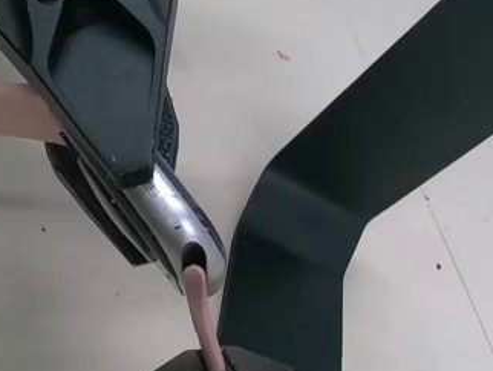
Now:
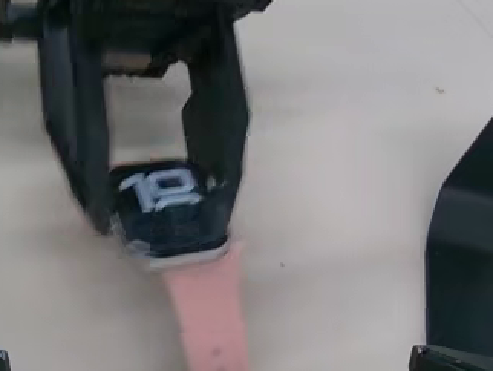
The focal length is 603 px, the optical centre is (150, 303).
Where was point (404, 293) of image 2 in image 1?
hidden
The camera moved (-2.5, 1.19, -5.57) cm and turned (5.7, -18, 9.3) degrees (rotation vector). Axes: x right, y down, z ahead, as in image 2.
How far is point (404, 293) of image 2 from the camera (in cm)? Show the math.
In image 1: hidden, so can't triangulate
Depth ≈ 27.7 cm
